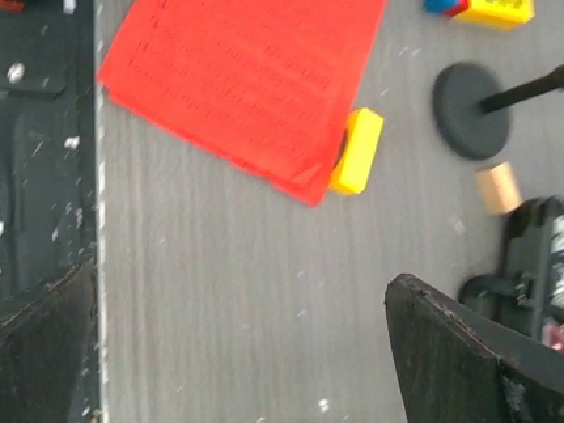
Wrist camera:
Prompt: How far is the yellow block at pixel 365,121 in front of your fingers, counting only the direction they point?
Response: Roughly 31.4 centimeters.

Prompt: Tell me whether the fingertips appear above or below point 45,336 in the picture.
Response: Above.

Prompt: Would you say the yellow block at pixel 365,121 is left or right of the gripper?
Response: Right.

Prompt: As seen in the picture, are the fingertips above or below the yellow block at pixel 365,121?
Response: Below.

